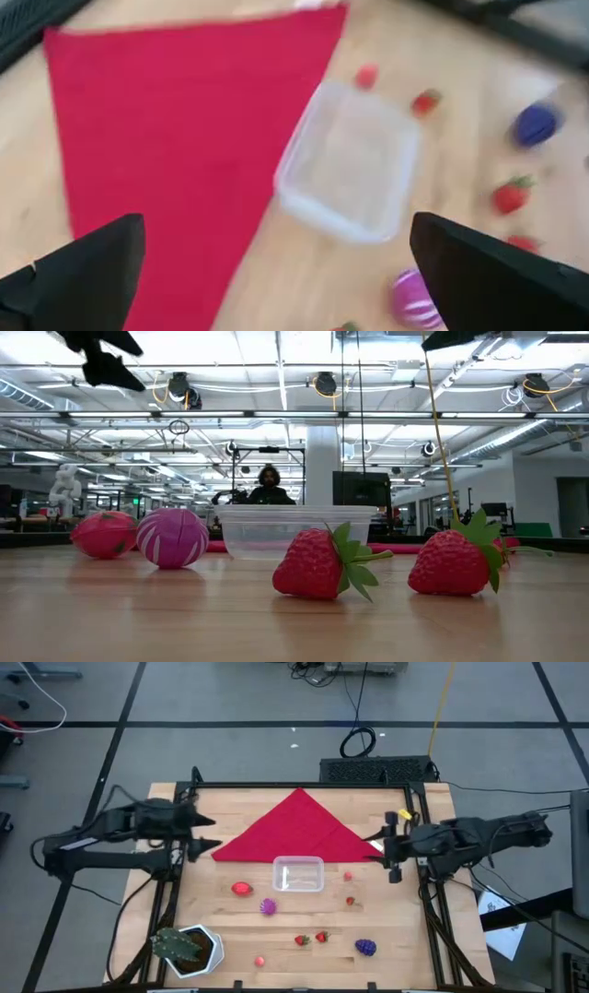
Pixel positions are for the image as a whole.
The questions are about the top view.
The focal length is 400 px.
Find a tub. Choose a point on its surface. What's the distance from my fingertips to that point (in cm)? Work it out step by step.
Where the fingertips would meet: at (282, 234), depth ≈ 11.0 cm
Tub: at (352, 161), depth ≈ 45.8 cm
Forward = object depth − fingertip depth = 45.8 − 11.0 = 34.8 cm
Right of the fingertips ≈ 11.3 cm
Down from the fingertips ≈ -2.3 cm
Distance = √(forward² + right² + down²) = √(34.8² + 11.3² + (-2.3)²) = 36.7 cm
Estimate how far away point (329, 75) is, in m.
0.532
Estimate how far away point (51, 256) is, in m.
0.078
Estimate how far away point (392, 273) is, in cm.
39.1
